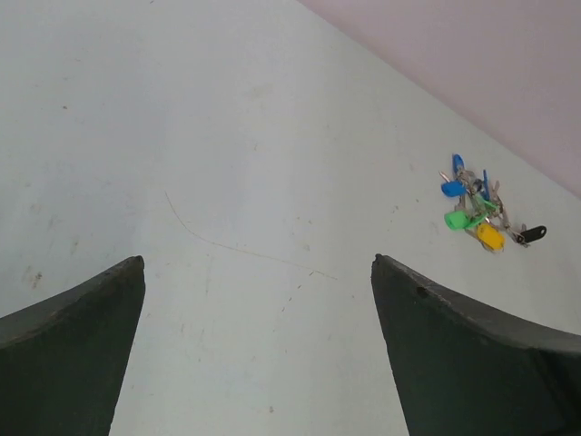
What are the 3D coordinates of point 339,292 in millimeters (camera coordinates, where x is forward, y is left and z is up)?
(344, -41, -65)

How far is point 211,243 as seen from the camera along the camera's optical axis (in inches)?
11.35

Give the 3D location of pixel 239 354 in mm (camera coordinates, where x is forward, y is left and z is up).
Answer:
(264, 35, -93)

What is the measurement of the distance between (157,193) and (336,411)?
0.208 meters

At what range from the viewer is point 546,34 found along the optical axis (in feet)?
1.889

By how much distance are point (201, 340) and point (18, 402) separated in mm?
190

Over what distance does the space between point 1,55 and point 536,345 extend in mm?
331

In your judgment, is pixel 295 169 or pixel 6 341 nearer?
pixel 6 341

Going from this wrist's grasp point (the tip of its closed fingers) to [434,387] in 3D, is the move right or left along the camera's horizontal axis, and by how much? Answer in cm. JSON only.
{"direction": "right", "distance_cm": 4.9}

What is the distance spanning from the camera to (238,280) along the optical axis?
289 mm

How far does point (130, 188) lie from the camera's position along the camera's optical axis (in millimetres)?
268

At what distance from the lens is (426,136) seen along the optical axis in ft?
1.888

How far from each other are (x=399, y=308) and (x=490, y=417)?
0.154ft

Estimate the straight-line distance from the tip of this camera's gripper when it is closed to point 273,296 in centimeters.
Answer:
15.9

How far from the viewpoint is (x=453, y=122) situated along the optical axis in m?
0.657

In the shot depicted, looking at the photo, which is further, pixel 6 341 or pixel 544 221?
pixel 544 221

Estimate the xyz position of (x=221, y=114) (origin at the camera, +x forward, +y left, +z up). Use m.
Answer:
(0.353, 0.064, 0.094)

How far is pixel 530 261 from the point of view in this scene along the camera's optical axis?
1.956 ft

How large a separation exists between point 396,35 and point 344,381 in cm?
49.5

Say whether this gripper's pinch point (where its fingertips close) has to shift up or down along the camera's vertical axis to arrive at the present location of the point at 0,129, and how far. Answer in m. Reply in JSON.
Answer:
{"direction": "up", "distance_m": 0.075}

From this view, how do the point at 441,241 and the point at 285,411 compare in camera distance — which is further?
the point at 441,241

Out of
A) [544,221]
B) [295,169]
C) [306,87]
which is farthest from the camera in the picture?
[544,221]

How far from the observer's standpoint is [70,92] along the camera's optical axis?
0.273 meters

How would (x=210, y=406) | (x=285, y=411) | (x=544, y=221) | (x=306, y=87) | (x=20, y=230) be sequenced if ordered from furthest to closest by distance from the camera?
(x=544, y=221) > (x=306, y=87) > (x=285, y=411) > (x=210, y=406) > (x=20, y=230)

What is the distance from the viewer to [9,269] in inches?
8.05

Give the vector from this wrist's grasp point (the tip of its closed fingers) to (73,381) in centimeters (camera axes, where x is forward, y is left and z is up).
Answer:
(-5.9, 3.9, -2.0)

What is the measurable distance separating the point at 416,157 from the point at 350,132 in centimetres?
11.8
